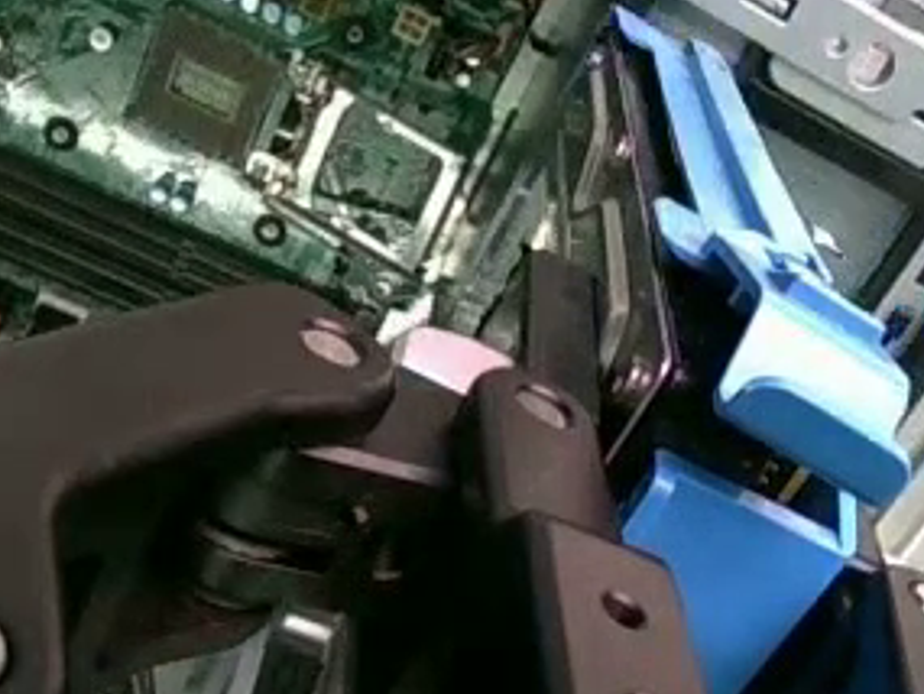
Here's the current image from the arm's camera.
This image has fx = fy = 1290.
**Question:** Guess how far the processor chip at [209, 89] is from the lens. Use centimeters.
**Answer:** It's 41.8 cm away.

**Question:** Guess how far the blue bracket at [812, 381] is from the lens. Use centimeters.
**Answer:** It's 13.2 cm away.

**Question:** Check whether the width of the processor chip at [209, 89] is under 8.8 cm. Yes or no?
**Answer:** Yes

